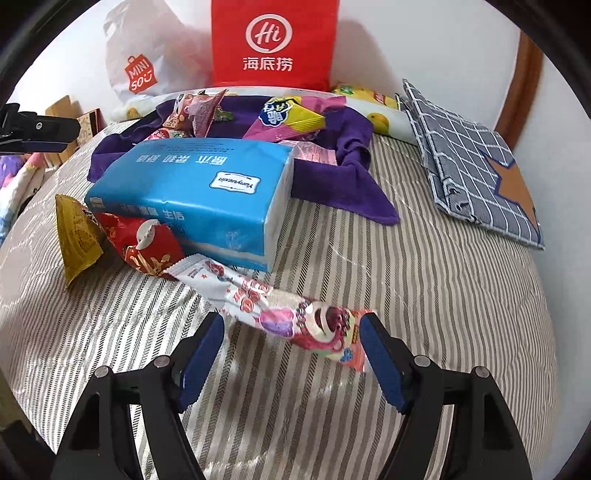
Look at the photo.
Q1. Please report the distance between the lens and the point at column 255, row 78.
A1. 12.7 inches from the camera.

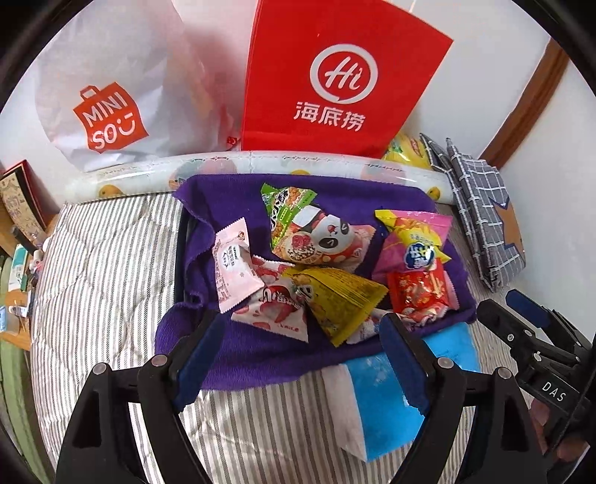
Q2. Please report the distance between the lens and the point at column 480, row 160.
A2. 16.2 inches from the camera.

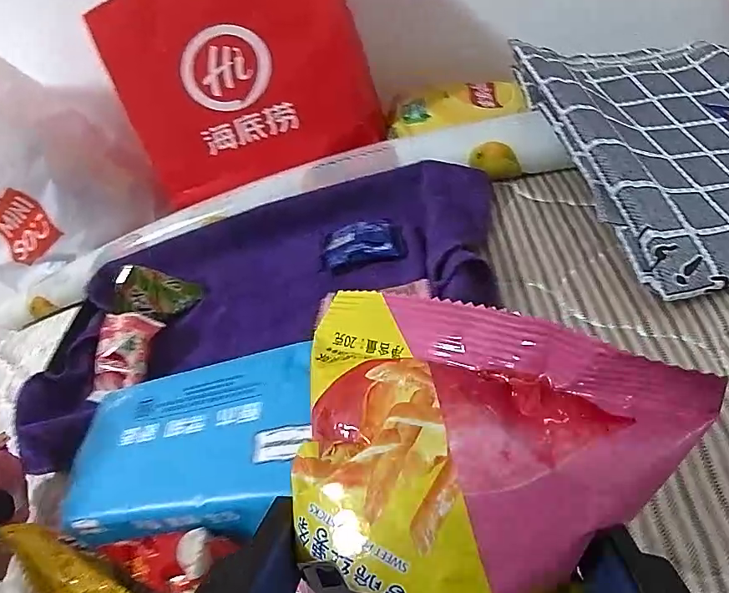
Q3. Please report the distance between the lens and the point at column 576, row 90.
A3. 13.9 inches from the camera.

